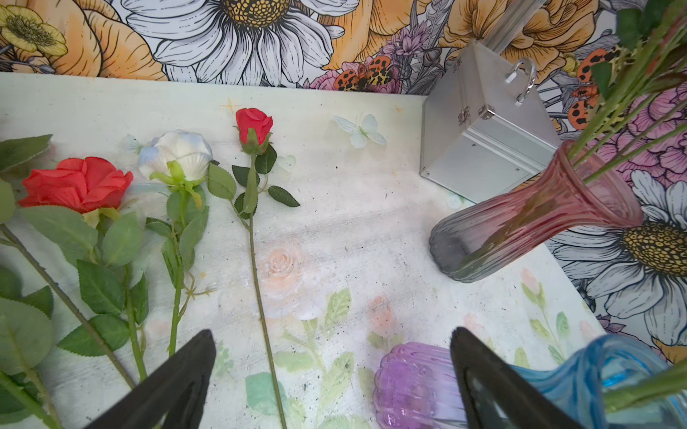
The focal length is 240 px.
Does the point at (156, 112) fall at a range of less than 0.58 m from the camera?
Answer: Yes.
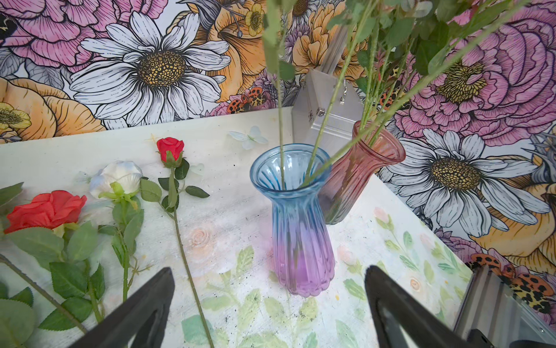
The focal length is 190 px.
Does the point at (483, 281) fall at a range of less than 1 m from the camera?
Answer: Yes.
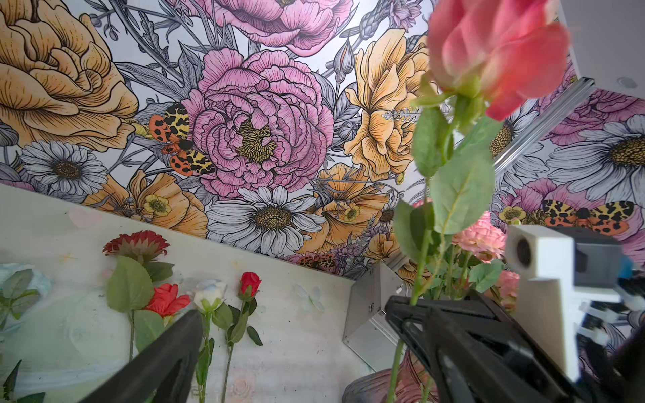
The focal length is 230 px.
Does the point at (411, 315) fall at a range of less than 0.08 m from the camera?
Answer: No.
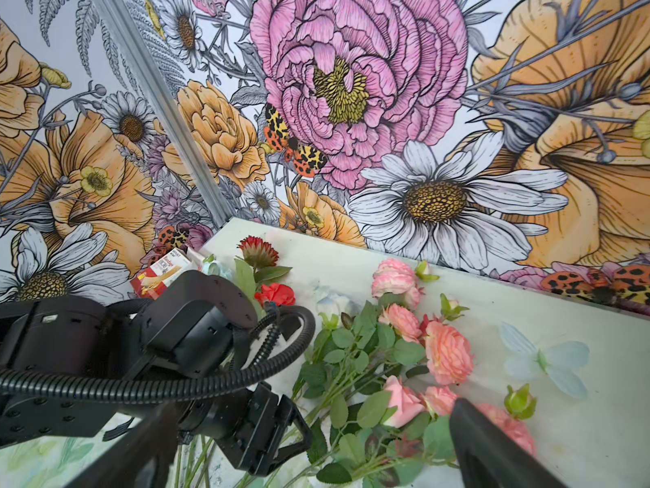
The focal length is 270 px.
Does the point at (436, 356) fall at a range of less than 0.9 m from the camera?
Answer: Yes.
